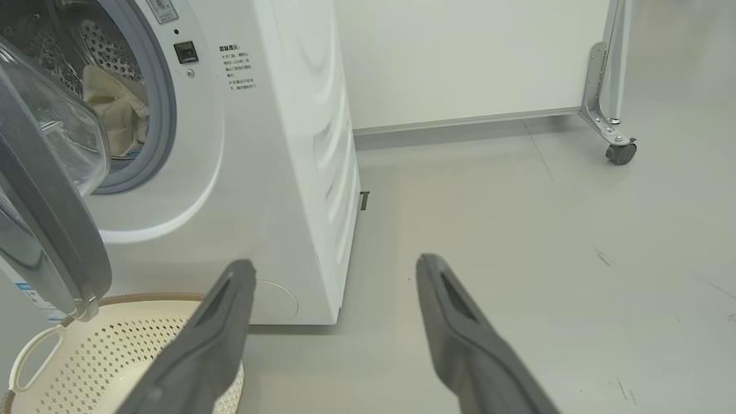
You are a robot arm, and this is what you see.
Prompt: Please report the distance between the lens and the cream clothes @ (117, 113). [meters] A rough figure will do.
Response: 0.62

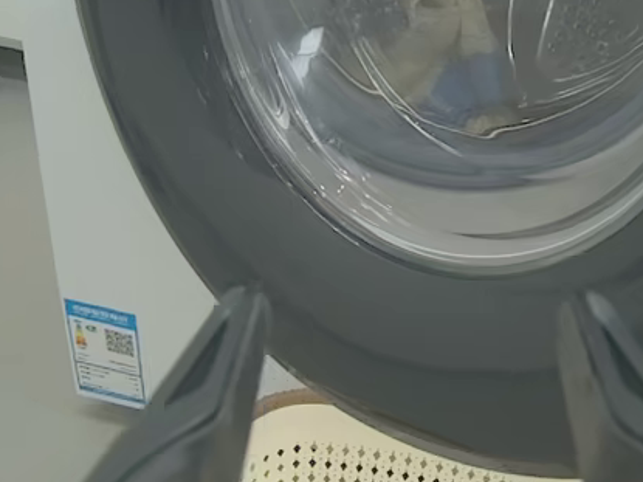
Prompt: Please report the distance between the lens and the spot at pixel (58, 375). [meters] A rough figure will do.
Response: 0.80

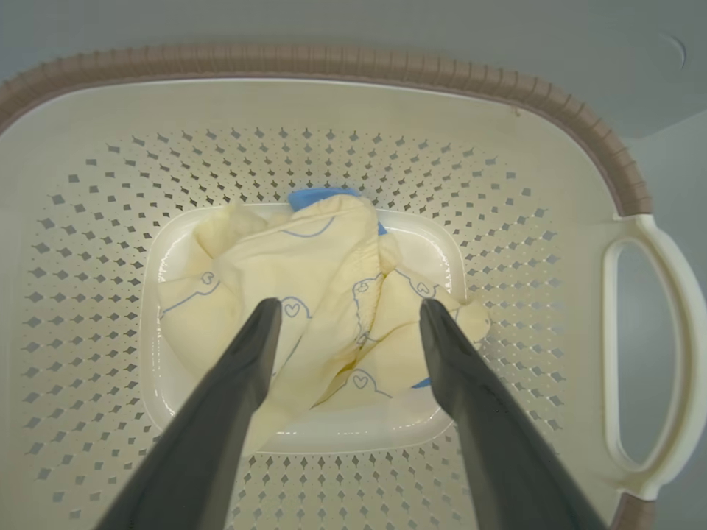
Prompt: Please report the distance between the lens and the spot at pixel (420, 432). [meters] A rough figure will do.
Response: 0.25

